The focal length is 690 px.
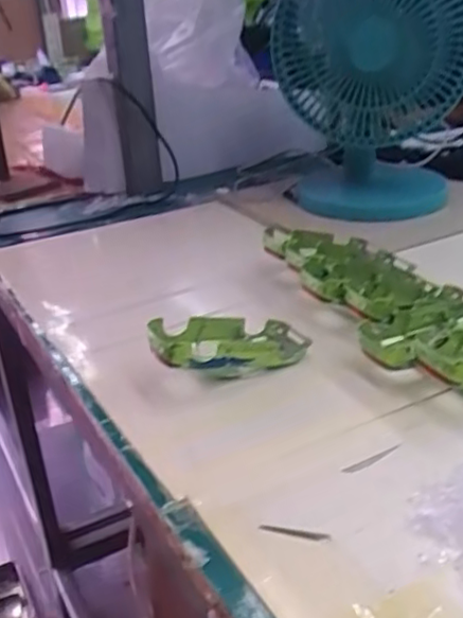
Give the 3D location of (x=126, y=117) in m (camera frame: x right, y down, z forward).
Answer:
(-0.139, -0.253, 0.926)

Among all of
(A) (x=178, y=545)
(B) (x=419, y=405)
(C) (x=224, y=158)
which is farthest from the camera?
(C) (x=224, y=158)

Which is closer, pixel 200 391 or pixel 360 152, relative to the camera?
pixel 200 391

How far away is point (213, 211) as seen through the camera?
90.5 cm

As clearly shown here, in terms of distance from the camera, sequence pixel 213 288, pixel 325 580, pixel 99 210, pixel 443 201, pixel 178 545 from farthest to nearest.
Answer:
pixel 99 210
pixel 443 201
pixel 213 288
pixel 178 545
pixel 325 580

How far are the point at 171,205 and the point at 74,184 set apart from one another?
18.4 cm

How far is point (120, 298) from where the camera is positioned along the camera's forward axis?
0.664 meters

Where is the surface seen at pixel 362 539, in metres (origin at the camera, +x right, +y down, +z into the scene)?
(0.073, 0.128, 0.379)

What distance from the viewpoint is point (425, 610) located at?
13.22 inches

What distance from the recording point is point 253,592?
35.1 centimetres

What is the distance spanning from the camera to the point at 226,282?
2.279ft

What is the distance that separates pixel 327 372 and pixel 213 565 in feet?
0.679

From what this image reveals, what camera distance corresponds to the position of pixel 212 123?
0.998 meters

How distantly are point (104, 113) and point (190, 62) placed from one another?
13.8 cm

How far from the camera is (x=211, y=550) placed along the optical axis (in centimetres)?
37.9

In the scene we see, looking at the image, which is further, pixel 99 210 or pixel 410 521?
pixel 99 210

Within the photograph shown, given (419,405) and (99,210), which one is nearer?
(419,405)

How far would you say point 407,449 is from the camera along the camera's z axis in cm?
44.6

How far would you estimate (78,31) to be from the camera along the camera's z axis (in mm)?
2042

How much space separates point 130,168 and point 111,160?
0.097ft

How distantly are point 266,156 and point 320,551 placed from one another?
76.8 cm

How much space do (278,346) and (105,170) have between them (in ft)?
1.913

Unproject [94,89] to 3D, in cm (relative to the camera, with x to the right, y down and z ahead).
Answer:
(-17.6, -28.3, 90.5)
